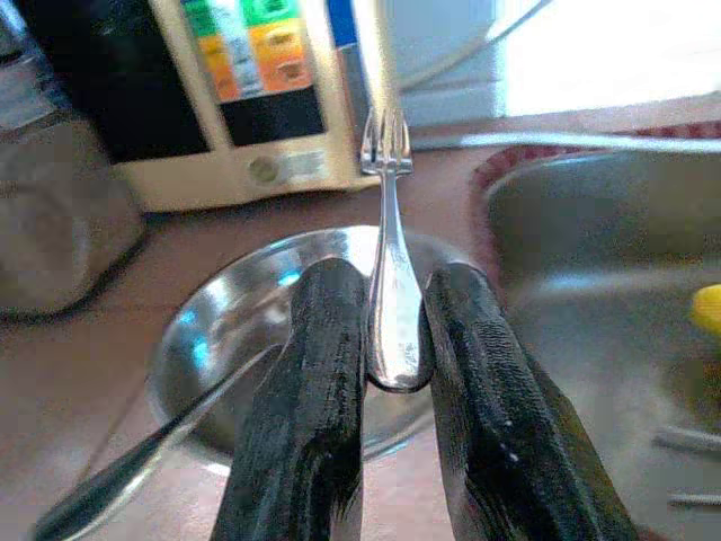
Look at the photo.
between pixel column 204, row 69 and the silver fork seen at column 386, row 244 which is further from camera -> pixel column 204, row 69
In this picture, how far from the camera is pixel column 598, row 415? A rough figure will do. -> 0.35 m
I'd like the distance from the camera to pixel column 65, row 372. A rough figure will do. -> 0.26 m
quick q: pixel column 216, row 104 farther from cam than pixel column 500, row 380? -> yes
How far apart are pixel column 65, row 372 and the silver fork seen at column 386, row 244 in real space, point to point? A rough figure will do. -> 0.24 m
